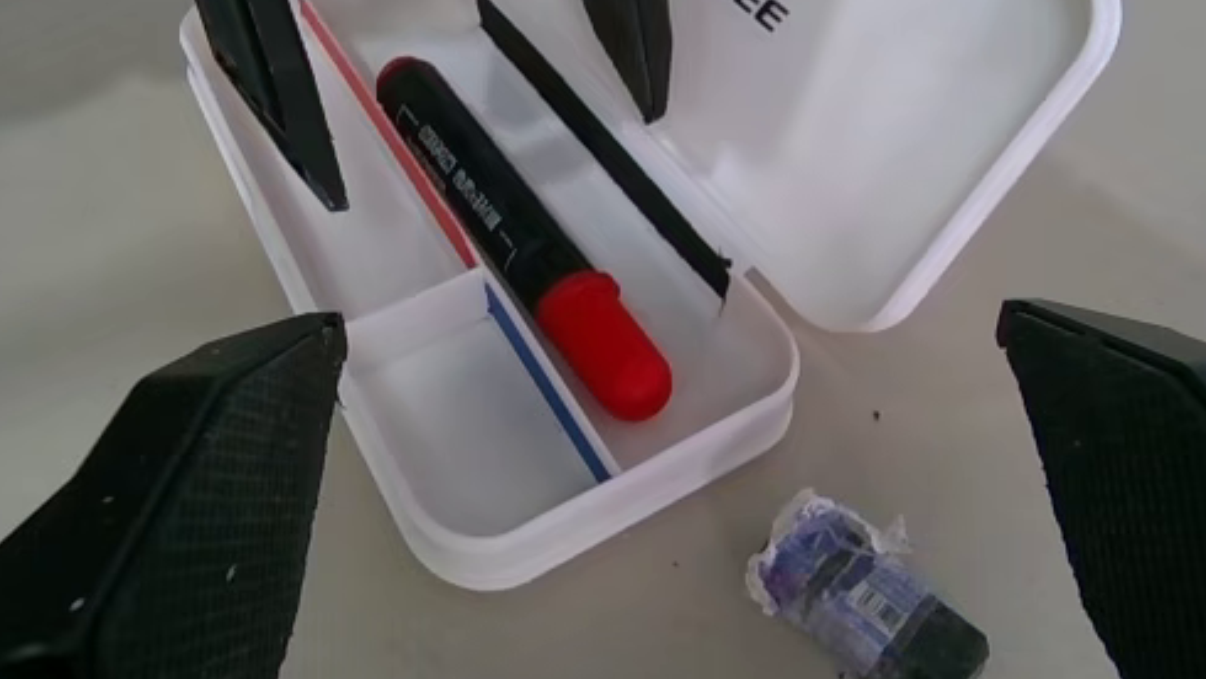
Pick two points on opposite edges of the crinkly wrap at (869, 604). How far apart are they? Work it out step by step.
Real span ≈ 2.2 cm
Edges: (827, 655), (908, 559)
Span in pixels = √((908 - 827)² + (655 - 559)²) = 126 px
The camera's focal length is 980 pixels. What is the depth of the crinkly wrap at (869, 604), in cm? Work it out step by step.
Distance from the camera = focal length · real span / span in pixels = 980 · 2.2 / 126 = 17.1 cm
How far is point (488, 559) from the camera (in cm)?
17.7
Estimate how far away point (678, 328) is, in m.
0.23
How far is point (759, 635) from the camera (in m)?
0.18
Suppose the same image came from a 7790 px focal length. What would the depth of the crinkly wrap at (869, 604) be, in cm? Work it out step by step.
Distance from the camera = focal length · real span / span in pixels = 7790 · 2.2 / 126 = 136.0 cm
